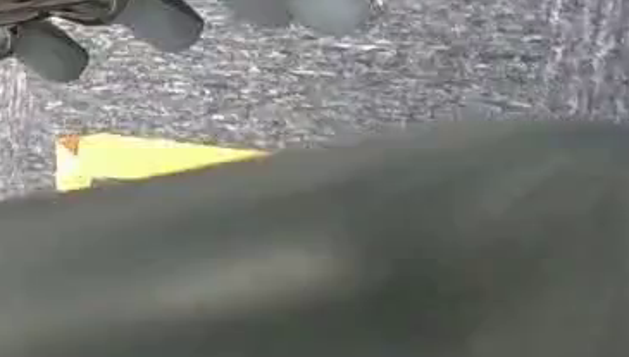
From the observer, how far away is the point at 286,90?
665mm

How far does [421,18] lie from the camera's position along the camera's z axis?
62.7 centimetres

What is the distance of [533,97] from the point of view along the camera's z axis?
1.961 feet

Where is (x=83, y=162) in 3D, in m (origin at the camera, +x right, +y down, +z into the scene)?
(-0.238, -0.017, 0.736)

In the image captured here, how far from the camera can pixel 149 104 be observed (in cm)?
71.2

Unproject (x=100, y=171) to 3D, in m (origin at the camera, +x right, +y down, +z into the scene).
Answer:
(-0.217, -0.007, 0.729)

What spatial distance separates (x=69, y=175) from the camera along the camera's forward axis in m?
0.740

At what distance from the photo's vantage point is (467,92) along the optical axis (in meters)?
0.614

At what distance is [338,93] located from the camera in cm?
64.9

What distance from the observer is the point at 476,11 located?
24.11 inches

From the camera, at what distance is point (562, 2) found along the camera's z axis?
59.2cm
